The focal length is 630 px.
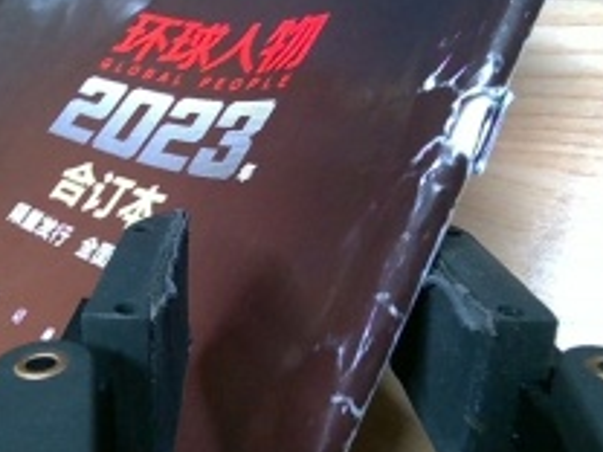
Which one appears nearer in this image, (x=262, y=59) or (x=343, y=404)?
(x=343, y=404)

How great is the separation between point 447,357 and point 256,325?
39mm

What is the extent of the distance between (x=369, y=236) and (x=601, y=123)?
69mm

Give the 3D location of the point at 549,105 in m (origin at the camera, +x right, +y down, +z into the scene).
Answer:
(0.053, -0.026, 0.143)

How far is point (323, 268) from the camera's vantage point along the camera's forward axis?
10.3 centimetres

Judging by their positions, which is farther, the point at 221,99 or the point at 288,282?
the point at 221,99

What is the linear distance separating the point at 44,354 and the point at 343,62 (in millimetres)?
100

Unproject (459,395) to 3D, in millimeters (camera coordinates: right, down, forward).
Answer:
(19, 21, 80)

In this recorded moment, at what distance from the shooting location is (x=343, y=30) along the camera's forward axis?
0.15m

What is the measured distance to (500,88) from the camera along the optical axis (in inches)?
3.64

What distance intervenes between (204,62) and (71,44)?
2.23 inches

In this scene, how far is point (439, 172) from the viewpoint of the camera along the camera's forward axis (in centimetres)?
8.9

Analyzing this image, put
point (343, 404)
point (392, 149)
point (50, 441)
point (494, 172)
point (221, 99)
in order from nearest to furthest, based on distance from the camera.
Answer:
point (50, 441) → point (343, 404) → point (392, 149) → point (494, 172) → point (221, 99)

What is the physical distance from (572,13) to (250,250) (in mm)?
95

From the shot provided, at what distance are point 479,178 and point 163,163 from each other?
0.08 metres

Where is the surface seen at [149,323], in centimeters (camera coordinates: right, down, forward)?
(-1.8, 1.1, 7.1)

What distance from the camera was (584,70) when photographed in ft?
0.47

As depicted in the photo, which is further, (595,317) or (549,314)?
(595,317)

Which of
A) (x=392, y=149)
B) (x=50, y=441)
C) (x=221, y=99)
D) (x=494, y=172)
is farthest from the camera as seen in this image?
(x=221, y=99)

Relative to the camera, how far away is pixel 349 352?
8.4 centimetres

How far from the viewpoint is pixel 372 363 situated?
0.08 metres

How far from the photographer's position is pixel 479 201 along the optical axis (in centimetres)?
13.6

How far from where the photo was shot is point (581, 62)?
0.15m
